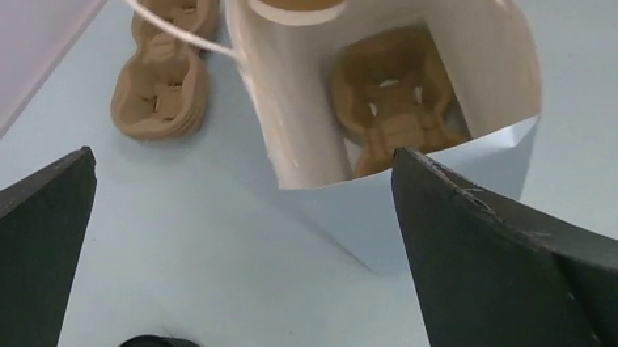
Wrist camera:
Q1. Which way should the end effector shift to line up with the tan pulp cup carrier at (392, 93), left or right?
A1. right

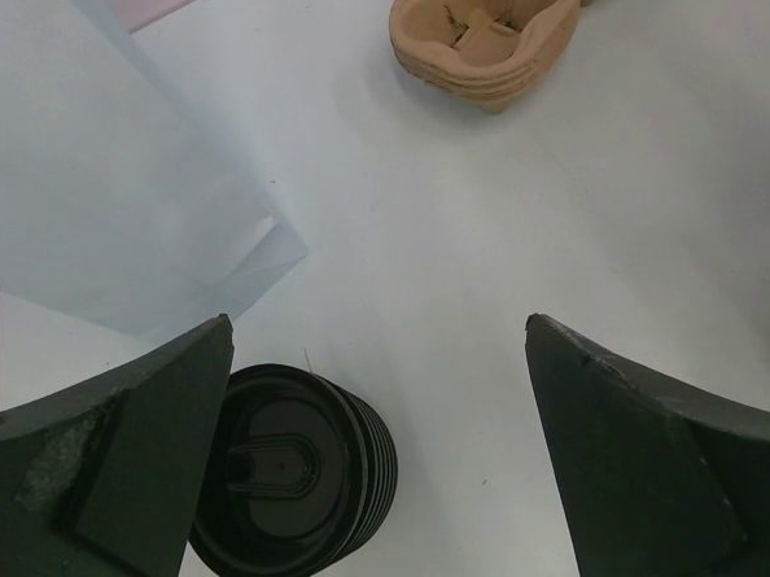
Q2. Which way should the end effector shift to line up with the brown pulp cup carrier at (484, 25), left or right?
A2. right

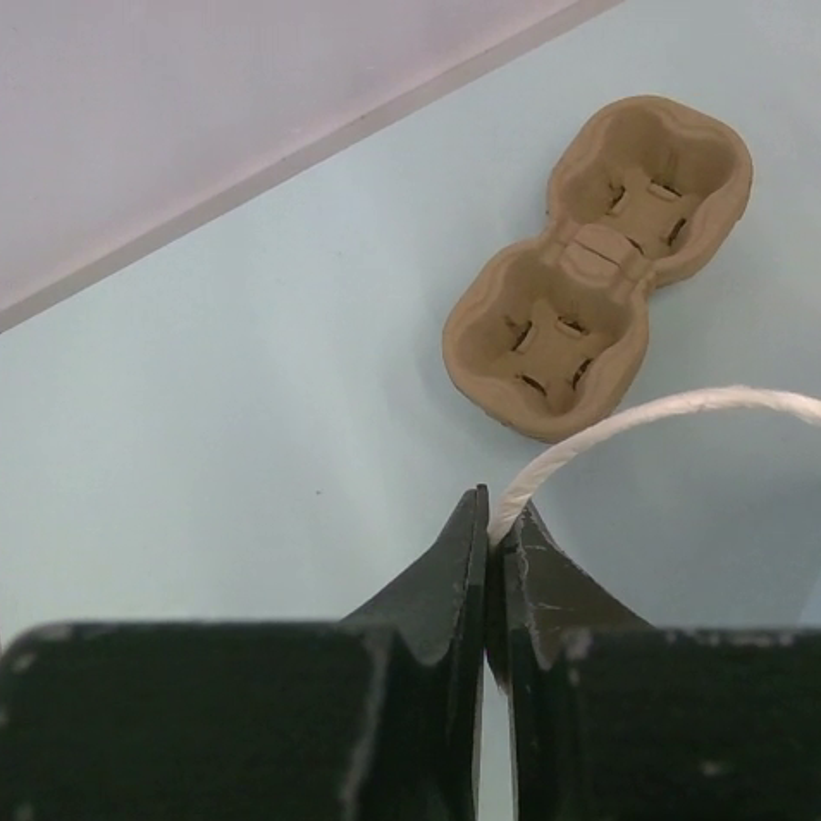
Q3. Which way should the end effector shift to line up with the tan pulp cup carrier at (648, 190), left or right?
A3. right

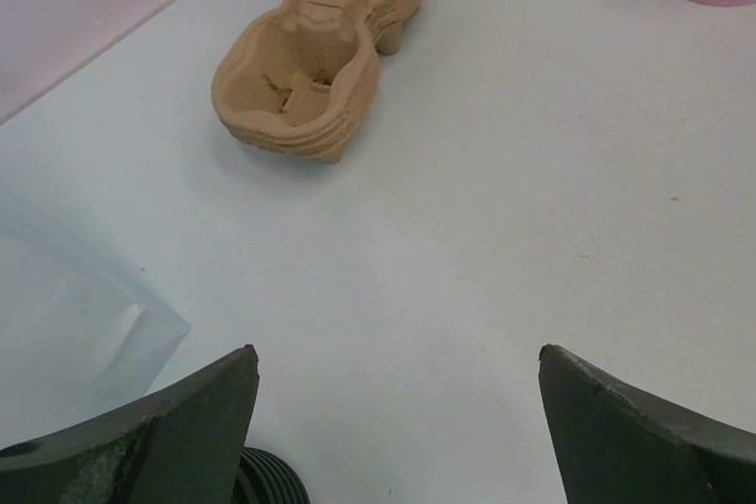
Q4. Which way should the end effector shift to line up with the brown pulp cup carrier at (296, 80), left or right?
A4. left

